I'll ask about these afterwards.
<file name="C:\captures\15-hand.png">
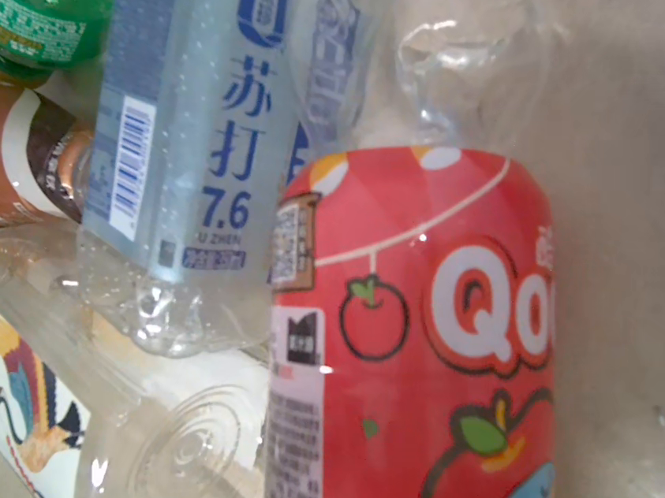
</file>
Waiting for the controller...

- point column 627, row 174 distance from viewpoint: 11.8 cm
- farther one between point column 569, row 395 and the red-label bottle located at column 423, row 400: Point column 569, row 395
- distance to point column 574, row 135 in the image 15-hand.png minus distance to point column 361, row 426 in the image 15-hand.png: 3.6 cm
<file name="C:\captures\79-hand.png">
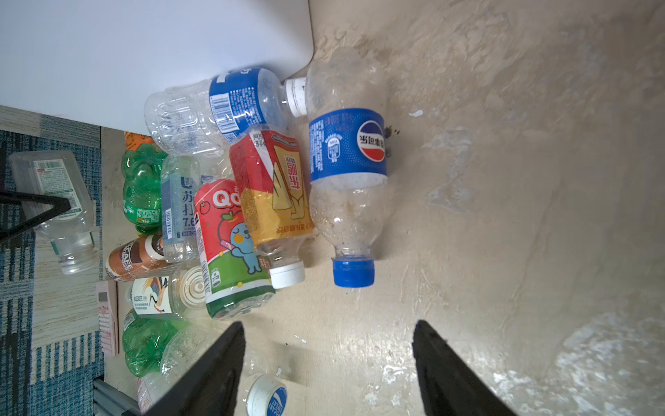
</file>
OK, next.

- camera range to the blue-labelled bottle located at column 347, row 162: 15.4 cm
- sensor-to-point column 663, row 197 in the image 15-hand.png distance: 11.4 cm
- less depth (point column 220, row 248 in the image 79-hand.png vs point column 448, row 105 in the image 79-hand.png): Point column 448, row 105 in the image 79-hand.png
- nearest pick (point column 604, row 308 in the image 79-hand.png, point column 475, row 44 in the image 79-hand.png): Point column 604, row 308 in the image 79-hand.png
